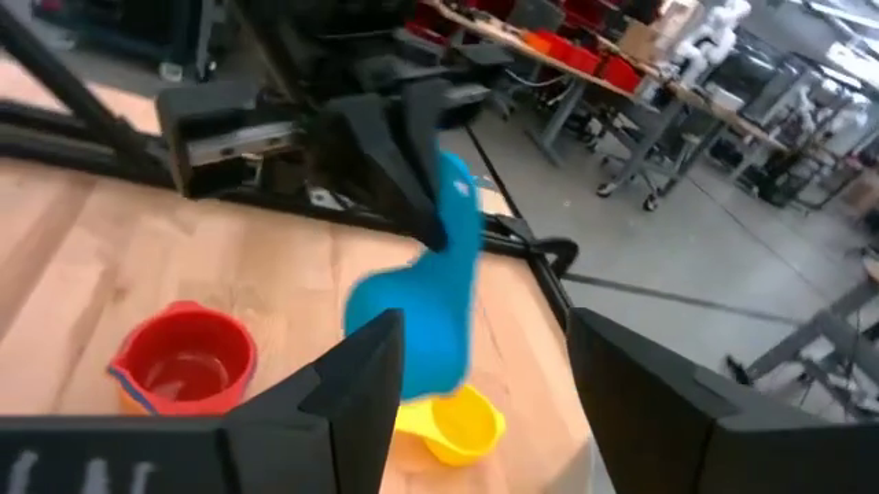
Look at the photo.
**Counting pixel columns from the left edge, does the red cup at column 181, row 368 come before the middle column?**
yes

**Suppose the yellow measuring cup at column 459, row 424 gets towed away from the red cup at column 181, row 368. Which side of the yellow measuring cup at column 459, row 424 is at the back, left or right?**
left

